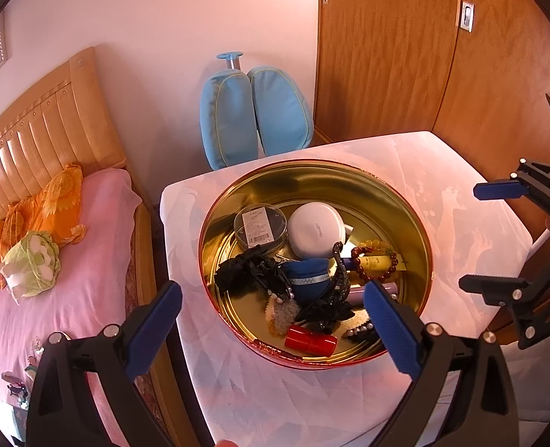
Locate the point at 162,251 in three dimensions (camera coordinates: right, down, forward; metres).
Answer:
(-0.619, 0.159, 1.149)

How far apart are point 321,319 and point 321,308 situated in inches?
0.46

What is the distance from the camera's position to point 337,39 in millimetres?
776

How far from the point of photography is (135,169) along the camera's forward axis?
3.472 feet

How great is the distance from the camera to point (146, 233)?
1001 millimetres

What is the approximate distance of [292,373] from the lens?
216 mm

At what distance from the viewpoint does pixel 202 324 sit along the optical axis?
0.834ft

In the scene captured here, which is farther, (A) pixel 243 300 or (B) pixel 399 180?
(B) pixel 399 180

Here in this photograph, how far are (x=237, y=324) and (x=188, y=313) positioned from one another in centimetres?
6.8

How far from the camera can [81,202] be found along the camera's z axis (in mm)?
690

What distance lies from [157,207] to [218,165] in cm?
73.3

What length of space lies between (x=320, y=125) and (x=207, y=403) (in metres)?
1.353

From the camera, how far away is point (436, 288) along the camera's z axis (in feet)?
0.886

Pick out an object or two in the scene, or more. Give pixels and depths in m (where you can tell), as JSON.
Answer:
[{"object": "red lipstick", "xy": [311, 341], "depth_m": 0.216}, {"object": "white compact", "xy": [317, 231], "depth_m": 0.296}, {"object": "red bead bracelet", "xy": [375, 253]}, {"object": "blue pouch", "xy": [308, 277], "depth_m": 0.238}]

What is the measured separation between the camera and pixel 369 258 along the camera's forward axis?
0.274 m

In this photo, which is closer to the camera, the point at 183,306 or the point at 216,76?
the point at 183,306

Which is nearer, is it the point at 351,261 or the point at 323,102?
the point at 351,261

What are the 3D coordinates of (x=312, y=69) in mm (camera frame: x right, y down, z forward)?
(206, -834, 1028)
